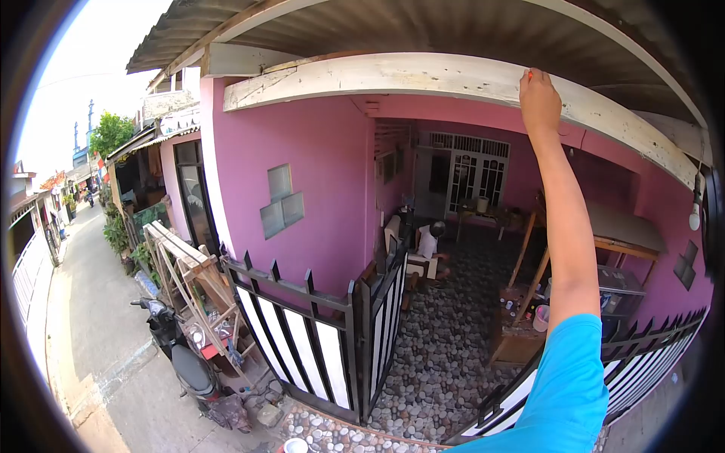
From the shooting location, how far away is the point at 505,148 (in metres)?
4.064

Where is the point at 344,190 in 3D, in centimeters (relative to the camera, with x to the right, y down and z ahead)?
(-20.5, -29.2, 194.6)

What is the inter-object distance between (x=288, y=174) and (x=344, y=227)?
869mm

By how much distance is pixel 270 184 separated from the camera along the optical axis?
44.86 inches

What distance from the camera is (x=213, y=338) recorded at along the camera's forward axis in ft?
4.633

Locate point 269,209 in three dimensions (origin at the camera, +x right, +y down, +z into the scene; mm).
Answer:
(-537, -89, 1177)

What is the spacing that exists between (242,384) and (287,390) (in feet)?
1.821

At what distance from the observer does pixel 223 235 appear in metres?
0.951

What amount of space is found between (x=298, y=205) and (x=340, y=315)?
0.842m

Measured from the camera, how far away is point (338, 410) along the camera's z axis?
56.94 inches

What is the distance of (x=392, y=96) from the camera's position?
1975 millimetres

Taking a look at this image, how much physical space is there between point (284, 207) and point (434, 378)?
78.63 inches

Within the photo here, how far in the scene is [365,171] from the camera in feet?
7.495

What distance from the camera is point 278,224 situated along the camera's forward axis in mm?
1272

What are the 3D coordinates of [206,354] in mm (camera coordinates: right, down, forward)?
(-1497, 1188, 1503)

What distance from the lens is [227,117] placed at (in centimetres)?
75.0
